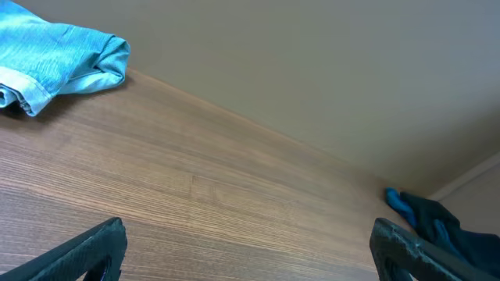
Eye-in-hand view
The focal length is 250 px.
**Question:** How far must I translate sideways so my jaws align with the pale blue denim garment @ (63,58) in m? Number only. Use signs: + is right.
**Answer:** -0.260

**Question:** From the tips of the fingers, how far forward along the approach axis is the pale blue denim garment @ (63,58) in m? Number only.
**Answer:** 0.292

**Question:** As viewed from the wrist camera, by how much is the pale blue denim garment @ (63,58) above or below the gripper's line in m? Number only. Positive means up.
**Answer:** 0.022

